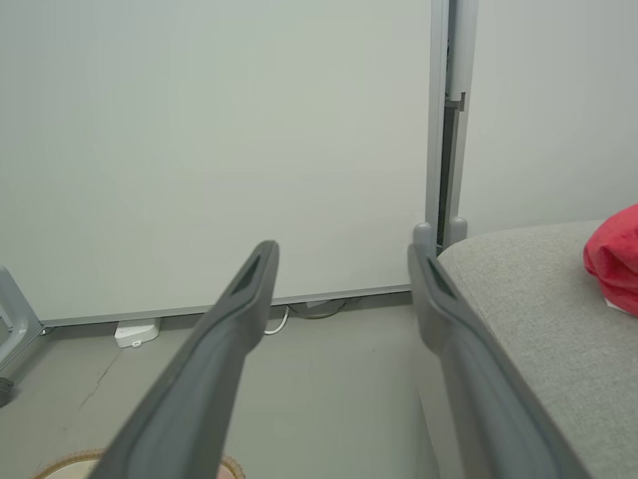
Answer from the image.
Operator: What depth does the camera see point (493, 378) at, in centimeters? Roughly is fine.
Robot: About 6 cm.
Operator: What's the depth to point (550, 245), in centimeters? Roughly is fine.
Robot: About 36 cm.
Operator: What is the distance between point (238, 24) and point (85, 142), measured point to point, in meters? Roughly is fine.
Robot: About 0.35 m.
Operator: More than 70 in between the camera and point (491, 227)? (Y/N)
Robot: N.
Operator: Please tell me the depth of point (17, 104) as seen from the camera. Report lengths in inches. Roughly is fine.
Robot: About 23 in.
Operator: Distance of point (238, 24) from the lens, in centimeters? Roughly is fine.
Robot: About 53 cm.
